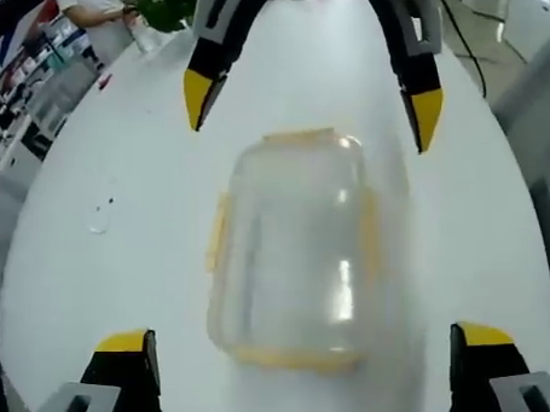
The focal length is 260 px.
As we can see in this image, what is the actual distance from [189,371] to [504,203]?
37.9cm

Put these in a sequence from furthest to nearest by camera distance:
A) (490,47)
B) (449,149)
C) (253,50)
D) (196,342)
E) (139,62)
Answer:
(490,47) > (139,62) > (253,50) > (449,149) > (196,342)

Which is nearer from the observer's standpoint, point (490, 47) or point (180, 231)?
point (180, 231)

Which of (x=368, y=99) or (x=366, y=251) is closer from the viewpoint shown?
(x=366, y=251)

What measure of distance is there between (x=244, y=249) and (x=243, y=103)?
235 mm

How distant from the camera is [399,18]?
95 mm

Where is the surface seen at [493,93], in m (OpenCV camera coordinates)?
(1.543, -0.844, 1.210)

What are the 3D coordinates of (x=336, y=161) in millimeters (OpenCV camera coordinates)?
(68, -50, 278)

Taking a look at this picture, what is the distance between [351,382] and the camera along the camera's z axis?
170mm

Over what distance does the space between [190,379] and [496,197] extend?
377mm

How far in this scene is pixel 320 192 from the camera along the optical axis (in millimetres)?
264

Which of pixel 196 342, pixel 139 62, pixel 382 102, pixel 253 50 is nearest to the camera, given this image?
pixel 196 342

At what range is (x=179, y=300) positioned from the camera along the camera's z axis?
24.8 cm

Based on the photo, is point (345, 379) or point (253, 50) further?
point (253, 50)

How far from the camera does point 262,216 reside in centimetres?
26.9

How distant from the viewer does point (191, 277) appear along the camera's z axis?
0.257m

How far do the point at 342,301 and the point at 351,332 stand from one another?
29 mm

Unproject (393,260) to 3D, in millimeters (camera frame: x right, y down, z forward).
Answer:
(106, 49, 211)

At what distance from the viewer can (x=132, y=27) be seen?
0.610 m

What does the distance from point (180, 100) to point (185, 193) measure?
0.759 feet

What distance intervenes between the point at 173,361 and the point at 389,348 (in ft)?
0.694

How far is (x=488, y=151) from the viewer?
0.755ft

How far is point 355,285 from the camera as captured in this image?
0.688 feet
